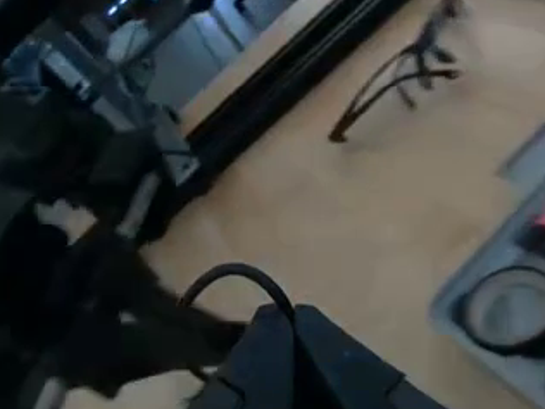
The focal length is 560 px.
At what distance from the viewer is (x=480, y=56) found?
16.28 inches

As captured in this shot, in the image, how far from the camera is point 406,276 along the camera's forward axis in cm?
32.5

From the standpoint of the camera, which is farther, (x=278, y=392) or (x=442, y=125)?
(x=442, y=125)

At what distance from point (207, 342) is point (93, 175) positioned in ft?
0.34

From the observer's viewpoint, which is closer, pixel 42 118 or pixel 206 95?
pixel 42 118

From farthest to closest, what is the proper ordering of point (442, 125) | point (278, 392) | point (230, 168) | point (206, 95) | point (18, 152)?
point (206, 95) → point (230, 168) → point (442, 125) → point (18, 152) → point (278, 392)

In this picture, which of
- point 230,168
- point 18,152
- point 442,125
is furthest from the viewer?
point 230,168

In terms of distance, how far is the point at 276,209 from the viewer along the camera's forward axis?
43.9 cm

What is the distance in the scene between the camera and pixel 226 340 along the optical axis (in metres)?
0.24

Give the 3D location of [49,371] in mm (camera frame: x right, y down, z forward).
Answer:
(-99, 74, 237)

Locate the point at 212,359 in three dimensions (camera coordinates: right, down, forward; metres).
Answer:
(-0.026, 0.068, 0.241)

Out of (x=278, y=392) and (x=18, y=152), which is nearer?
(x=278, y=392)

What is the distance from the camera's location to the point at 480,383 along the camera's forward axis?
26.1 cm

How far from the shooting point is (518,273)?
265 mm

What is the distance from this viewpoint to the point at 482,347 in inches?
9.80

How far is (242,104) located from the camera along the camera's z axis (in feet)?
1.79

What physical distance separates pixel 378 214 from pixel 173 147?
0.841 feet

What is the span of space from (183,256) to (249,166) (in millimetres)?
99

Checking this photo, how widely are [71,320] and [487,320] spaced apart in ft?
0.62

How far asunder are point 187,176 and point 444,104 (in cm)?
22.9

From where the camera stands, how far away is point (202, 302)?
1.374ft

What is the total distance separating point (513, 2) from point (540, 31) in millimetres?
49

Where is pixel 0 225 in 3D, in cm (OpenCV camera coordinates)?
(-10.7, 0.8, 21.4)
